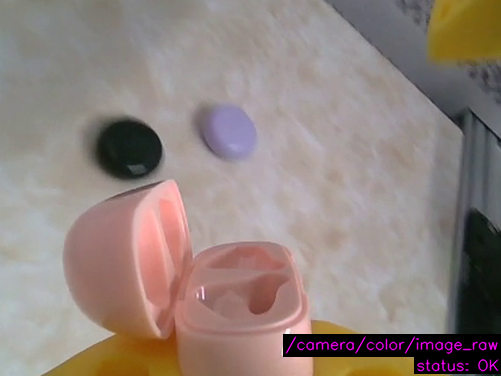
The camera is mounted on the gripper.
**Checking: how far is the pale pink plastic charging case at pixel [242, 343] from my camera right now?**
62 millimetres.

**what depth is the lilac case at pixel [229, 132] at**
389 millimetres.

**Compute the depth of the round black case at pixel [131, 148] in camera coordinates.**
330 millimetres.

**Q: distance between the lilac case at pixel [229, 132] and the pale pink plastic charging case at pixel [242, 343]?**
334 millimetres.

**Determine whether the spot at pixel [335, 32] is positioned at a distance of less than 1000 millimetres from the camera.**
Yes.

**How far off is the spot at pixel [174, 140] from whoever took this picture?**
379 millimetres.

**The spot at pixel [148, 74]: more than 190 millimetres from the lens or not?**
Yes.

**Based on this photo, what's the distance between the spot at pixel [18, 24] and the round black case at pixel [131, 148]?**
131 millimetres.

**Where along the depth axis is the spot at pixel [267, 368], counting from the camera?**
63 millimetres.

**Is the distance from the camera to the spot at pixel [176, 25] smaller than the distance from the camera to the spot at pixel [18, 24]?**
No.

